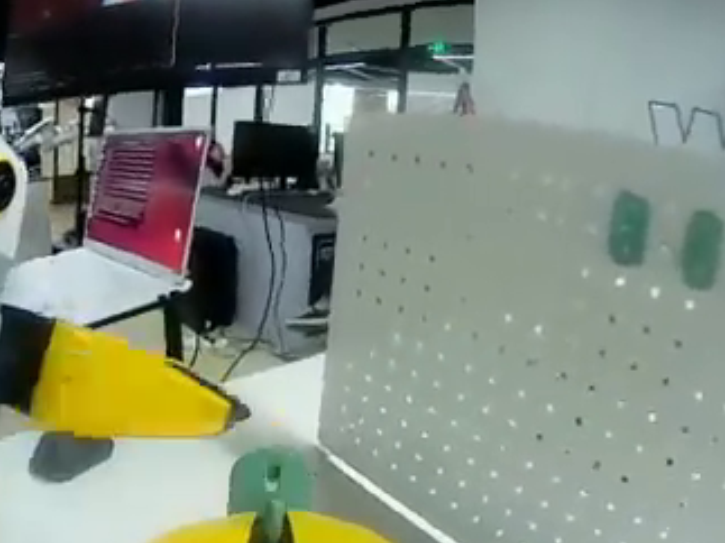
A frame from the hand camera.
Is the camera closer to pixel x=494, y=66 than to pixel x=34, y=146? Reply YES or NO.
YES

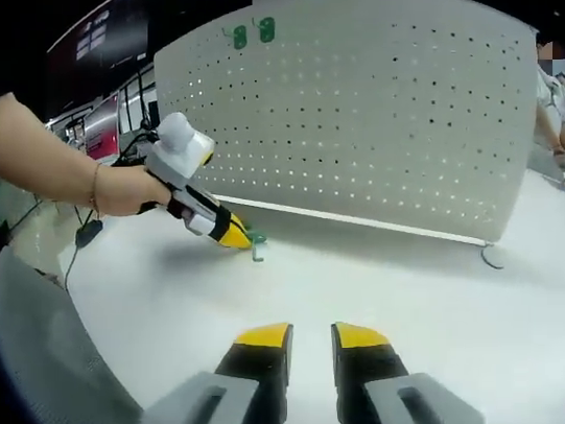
Is the camera closer to pixel x=227, y=328 than to pixel x=257, y=145? Reply YES or NO.
YES

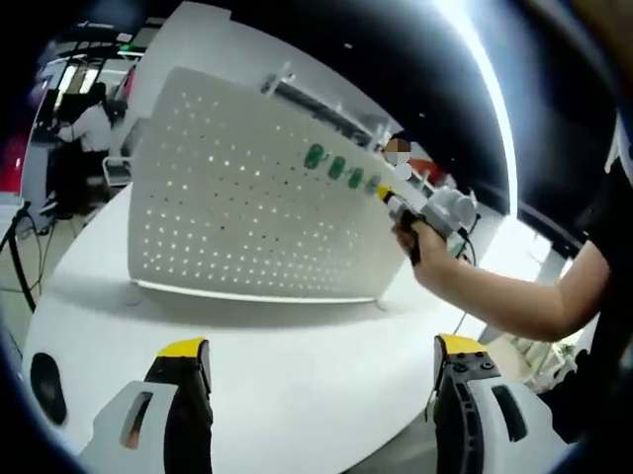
Is the camera closer to pixel x=235, y=353 than to pixel x=347, y=151? Reply YES or NO.
YES

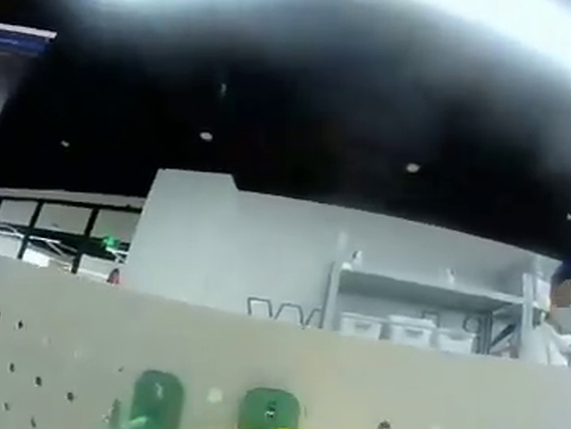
Is the camera closer to pixel x=347, y=169 than to pixel x=319, y=41? Reply YES or NO.
NO

